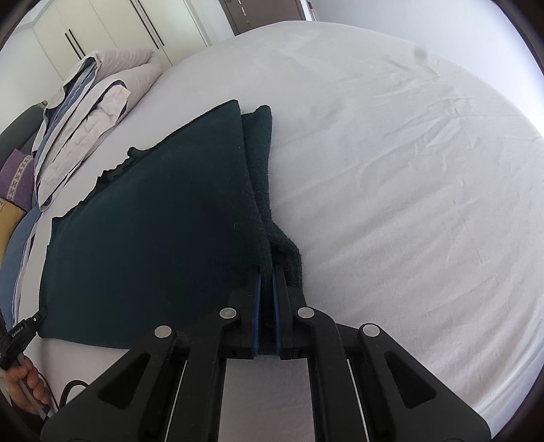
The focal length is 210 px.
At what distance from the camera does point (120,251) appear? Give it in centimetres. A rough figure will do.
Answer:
Approximately 17 centimetres.
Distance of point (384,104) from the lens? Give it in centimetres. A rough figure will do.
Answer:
Its depth is about 16 centimetres.
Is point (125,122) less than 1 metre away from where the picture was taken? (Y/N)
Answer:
Y
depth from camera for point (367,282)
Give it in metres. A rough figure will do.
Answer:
0.10 metres, roughly.
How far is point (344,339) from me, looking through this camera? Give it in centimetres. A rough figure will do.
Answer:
Point (344,339) sits about 6 centimetres away.
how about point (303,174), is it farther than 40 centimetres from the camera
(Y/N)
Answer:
N
